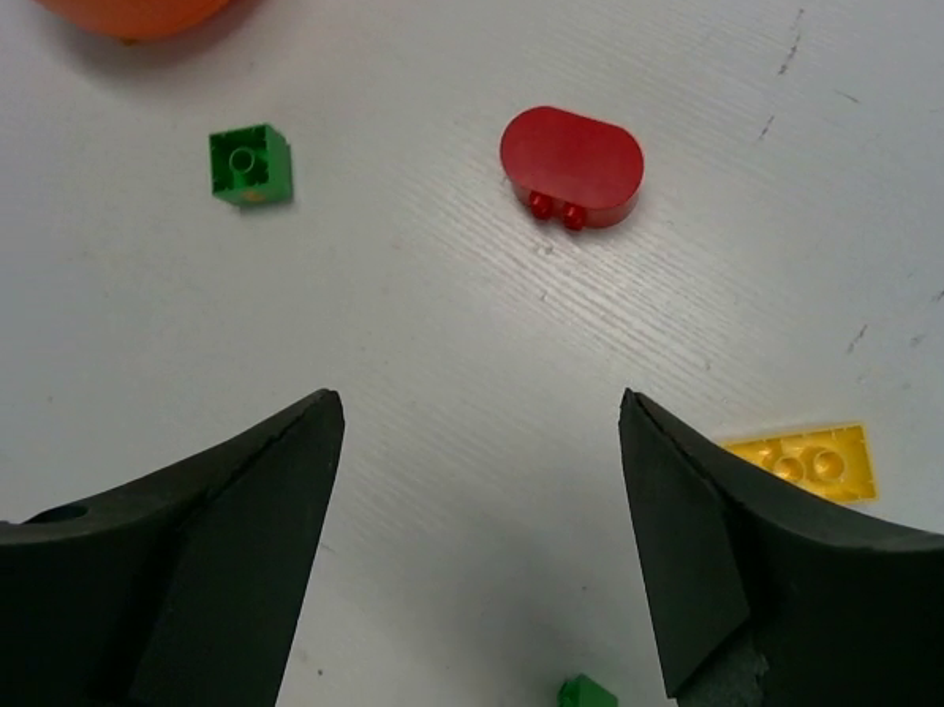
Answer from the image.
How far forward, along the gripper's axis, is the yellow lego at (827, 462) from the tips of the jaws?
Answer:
For the fingertips to be even with the yellow lego at (827, 462), the arm must advance 38 millimetres.
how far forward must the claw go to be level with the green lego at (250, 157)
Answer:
In the gripper's forward direction, the gap from the tips to the green lego at (250, 157) measures 179 millimetres.
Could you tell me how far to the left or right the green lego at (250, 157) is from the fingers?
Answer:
I need to move sideways to line up with the green lego at (250, 157), and the move is 122 millimetres to the left.
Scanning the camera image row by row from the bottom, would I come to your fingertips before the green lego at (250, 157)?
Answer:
Yes.
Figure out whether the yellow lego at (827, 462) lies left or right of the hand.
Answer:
With the gripper as reference, the yellow lego at (827, 462) sits to the right.
